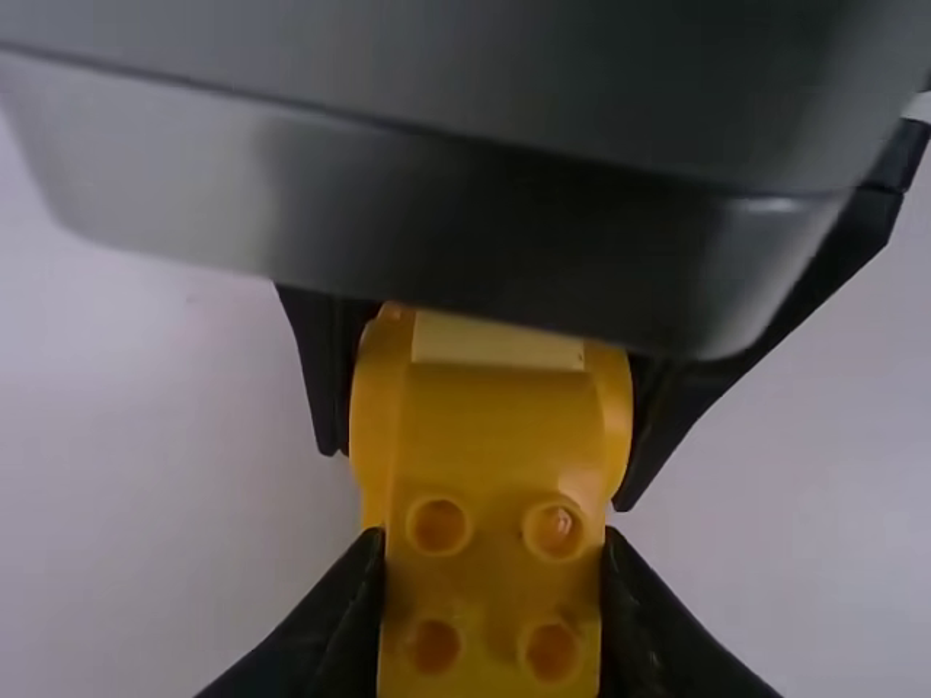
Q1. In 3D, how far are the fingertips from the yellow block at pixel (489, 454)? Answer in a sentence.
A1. The gap from the gripper tips to the yellow block at pixel (489, 454) is around 0.022 m.

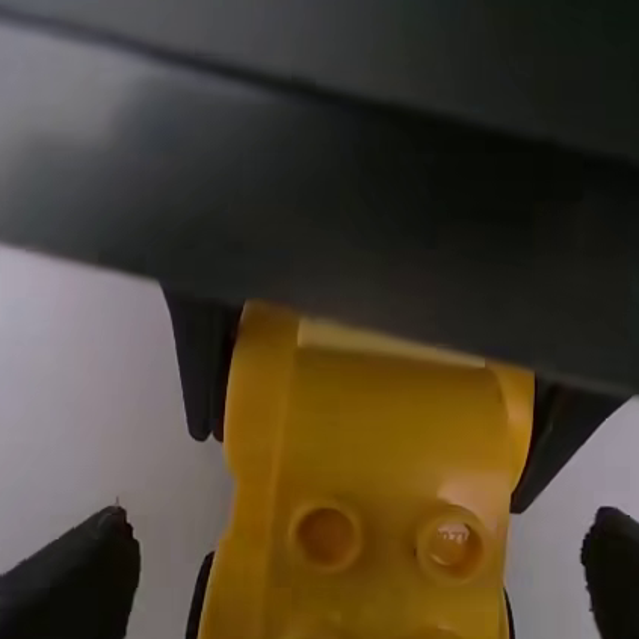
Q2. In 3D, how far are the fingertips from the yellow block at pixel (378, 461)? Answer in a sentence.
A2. The gap from the gripper tips to the yellow block at pixel (378, 461) is around 0.019 m.

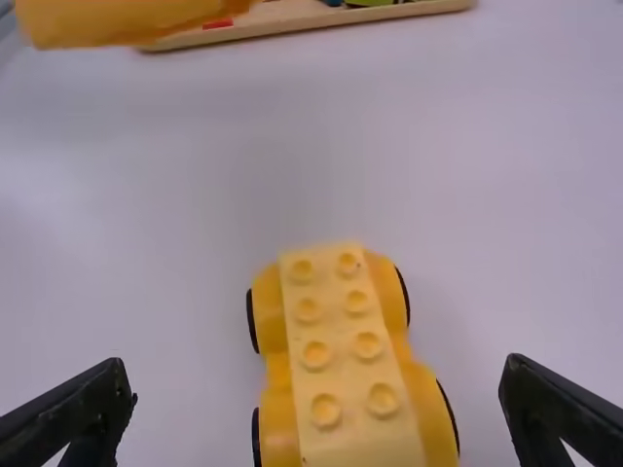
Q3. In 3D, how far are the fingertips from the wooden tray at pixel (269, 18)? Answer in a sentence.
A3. The gap from the gripper tips to the wooden tray at pixel (269, 18) is around 0.426 m.

